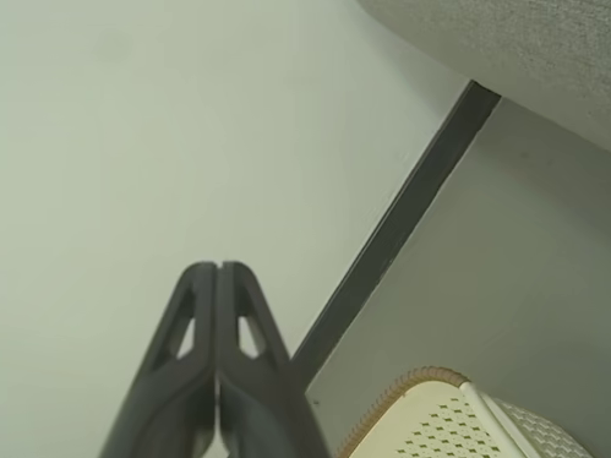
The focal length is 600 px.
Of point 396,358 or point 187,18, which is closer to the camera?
point 187,18

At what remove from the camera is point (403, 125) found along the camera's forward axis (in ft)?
2.38

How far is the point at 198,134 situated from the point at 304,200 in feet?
0.51

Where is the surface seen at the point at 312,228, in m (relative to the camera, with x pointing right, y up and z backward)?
(0.007, 0.001, -0.762)

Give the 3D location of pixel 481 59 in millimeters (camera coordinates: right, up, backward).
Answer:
(103, 100, -374)

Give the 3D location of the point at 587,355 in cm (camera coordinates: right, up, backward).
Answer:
(24.9, -11.4, -55.7)

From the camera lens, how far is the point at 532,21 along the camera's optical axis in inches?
10.93

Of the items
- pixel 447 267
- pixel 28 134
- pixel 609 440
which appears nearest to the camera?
pixel 609 440

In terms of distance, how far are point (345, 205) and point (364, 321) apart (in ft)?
0.57

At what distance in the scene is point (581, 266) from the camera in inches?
23.23

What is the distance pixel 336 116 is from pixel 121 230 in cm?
27.8

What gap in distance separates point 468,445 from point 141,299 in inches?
16.30

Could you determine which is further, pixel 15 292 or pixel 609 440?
pixel 15 292

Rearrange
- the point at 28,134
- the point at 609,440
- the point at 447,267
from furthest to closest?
1. the point at 447,267
2. the point at 28,134
3. the point at 609,440

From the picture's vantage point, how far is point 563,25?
257 mm

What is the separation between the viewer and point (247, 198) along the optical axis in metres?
0.71

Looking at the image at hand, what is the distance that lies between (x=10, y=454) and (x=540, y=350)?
2.341 feet

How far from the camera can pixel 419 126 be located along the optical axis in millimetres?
733

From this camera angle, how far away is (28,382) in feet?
2.48

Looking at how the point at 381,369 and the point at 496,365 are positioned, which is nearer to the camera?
the point at 496,365

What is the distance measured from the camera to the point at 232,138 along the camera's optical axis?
669 millimetres

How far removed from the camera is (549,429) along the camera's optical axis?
0.49 m

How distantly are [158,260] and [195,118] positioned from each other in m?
0.18
